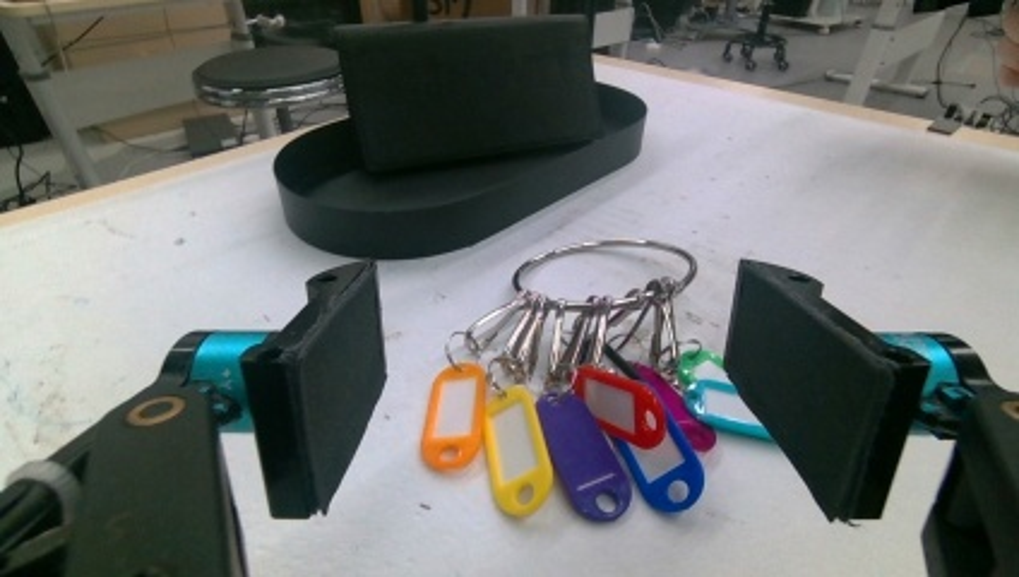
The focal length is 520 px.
how long is the thing, the tags at (565, 433)
I need it in inches. A rough figure will do. Return JSON. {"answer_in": 2}
What depth would a depth sensor at the camera report for the tags at (565, 433) in inches? A rough figure will do. Return JSON. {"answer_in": 7}
